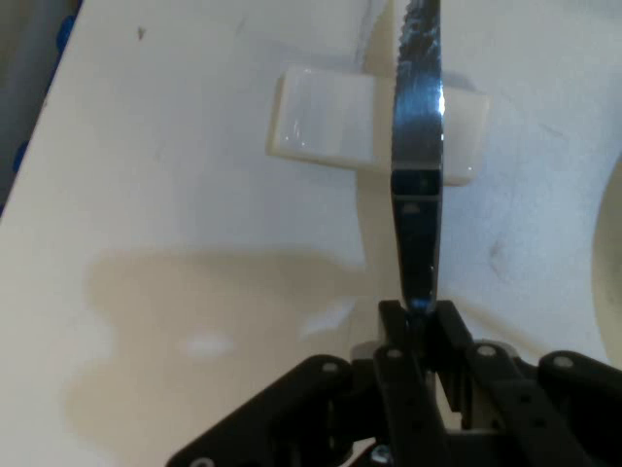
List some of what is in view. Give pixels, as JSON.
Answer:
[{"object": "steel table knife", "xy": [418, 156]}]

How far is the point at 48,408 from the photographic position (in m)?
0.23

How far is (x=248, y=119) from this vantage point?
229 mm

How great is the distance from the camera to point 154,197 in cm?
23.0

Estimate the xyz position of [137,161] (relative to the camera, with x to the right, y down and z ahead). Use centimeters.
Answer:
(-6.8, -2.8, 23.1)

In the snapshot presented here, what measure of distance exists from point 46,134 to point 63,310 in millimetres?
70

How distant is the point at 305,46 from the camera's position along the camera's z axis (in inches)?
9.00

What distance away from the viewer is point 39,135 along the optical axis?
0.23m

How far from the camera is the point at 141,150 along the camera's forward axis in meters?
0.23

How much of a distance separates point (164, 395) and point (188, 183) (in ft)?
0.27

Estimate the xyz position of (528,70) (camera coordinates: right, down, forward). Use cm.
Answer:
(8.1, -6.1, 22.3)

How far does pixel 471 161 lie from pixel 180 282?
120 millimetres

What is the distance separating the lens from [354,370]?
0.466ft

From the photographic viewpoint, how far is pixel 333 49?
228 millimetres

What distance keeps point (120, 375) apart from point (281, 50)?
14.0cm
